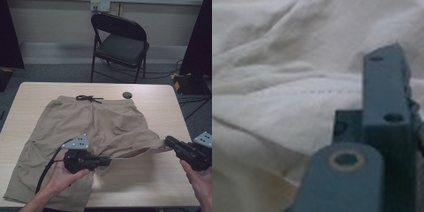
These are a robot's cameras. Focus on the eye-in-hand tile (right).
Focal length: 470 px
depth at the spot at (316, 5):
16.4 in.
viewer distance to the spot at (340, 180):
2.6 in.
the cloth located at (241, 33) distance to camera:
17.3 in.
range to the spot at (314, 33):
15.9 in.
the spot at (371, 204) depth estimate:
2.4 in.
line length the cloth located at (241, 33) to the spot at (394, 81):
14.3 in.
measured depth of the spot at (407, 154):
3.1 in.
depth of the spot at (394, 81):
3.6 in.
